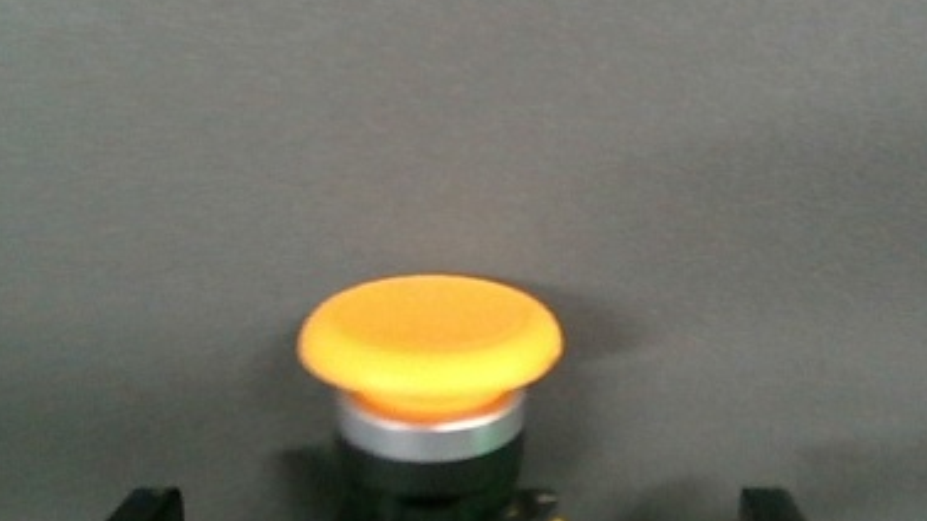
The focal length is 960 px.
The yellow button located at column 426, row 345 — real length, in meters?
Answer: 0.041 meters
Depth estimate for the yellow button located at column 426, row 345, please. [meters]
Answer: 0.145 meters
